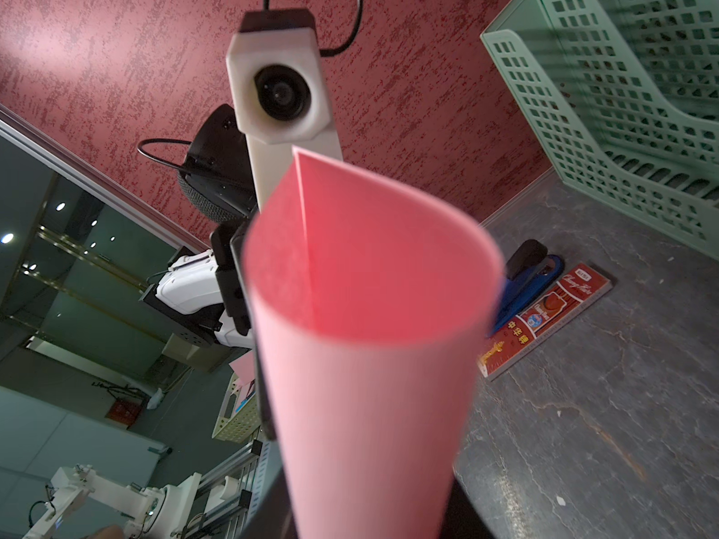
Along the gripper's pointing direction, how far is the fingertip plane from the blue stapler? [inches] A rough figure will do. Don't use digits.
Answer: thirteen inches
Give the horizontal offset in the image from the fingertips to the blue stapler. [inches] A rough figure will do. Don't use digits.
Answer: right: ten inches
